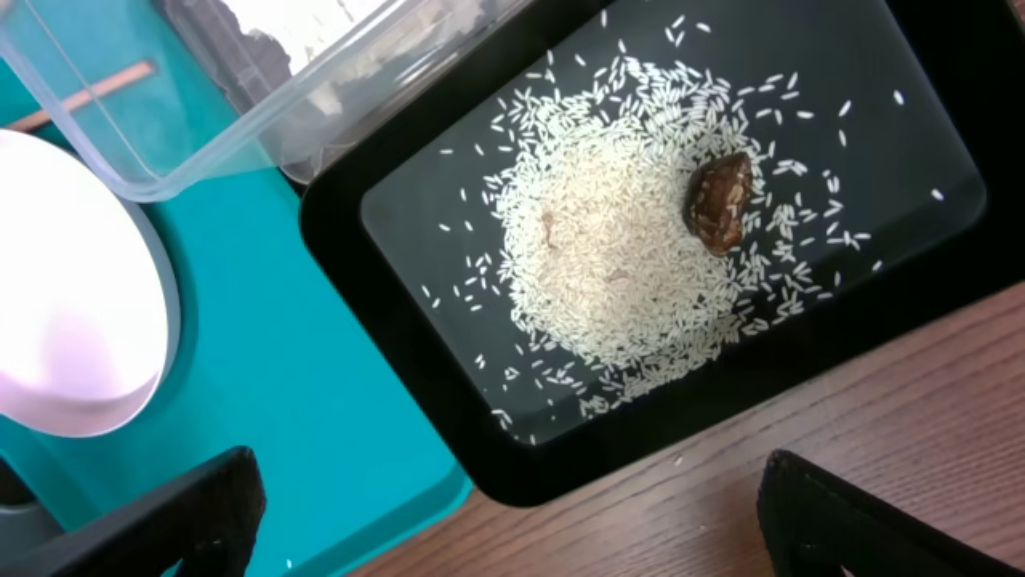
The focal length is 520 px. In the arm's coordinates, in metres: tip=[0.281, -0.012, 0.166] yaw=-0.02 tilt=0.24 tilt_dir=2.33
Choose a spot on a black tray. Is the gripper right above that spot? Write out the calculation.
Black tray: at (952, 273)
Spot straight below the gripper: (569, 271)
Error right in the image ~ 0.160 m
Error up in the image ~ 0.011 m
Image right, in the arm's axes = (cos(yaw), sin(yaw)) = (cos(-0.02), sin(-0.02)) = (1.000, -0.020)
Image up, in the arm's axes = (-sin(yaw), cos(yaw)) = (0.020, 1.000)
Move = error right * image right + error up * image up = 0.160 * (1.000, -0.020) + 0.011 * (0.020, 1.000) = (0.160, 0.008) m
New position = tip + move = (0.281, -0.012) + (0.160, 0.008) = (0.441, -0.004) m
Length of the move = sqrt(0.160**2 + 0.008**2) = 0.160 m
Lined up (within 0.02 m)? 0.160 >= 0.02, so no
